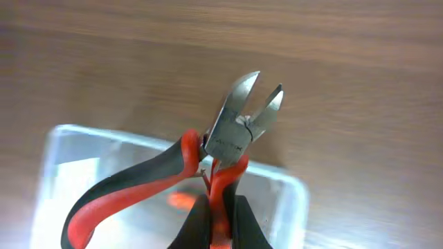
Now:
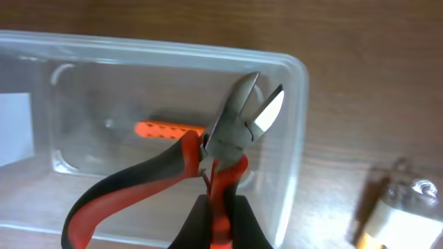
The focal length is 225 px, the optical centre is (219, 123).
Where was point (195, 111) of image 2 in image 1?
hidden
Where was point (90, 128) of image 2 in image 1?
hidden
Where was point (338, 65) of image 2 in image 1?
[346, 169]
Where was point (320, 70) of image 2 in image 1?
[329, 171]
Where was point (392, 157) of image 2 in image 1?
out of view
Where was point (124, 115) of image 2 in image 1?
hidden
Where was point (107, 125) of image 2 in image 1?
hidden
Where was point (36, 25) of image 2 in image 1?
[110, 105]
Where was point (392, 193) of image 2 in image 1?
out of view
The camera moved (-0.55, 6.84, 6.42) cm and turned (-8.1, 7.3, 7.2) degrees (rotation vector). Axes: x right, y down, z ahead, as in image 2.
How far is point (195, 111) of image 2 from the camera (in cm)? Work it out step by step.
Same point in image 1: hidden, so can't triangulate
Depth by eye ~ 28.9 cm
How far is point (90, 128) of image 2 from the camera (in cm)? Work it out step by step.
Same point in image 1: hidden, so can't triangulate
Depth by eye ~ 30.2 cm
